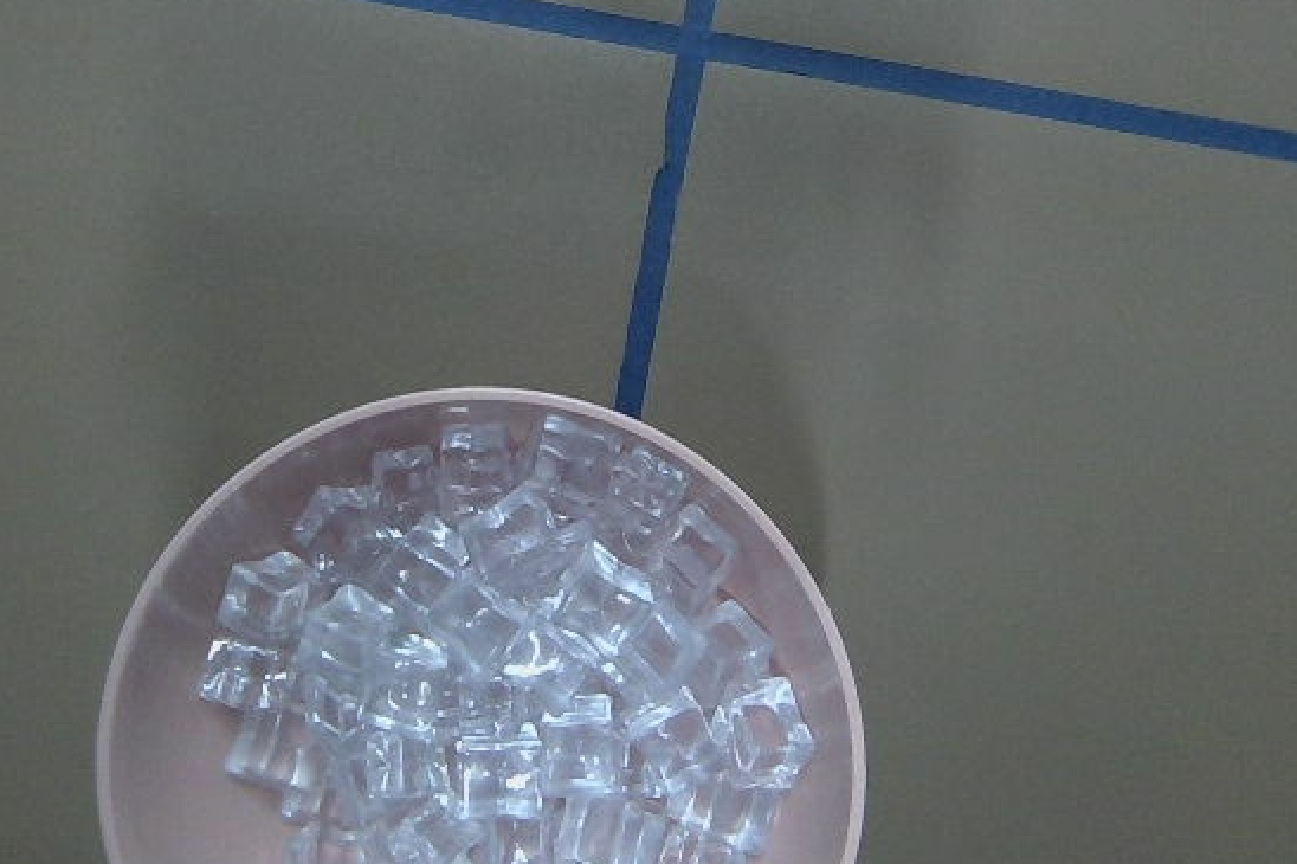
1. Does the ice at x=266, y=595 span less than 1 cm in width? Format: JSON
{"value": false}
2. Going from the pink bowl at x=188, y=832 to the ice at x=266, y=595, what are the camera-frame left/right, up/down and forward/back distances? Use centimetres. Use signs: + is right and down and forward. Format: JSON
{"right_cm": 1.9, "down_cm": -6.6, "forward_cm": 1.2}
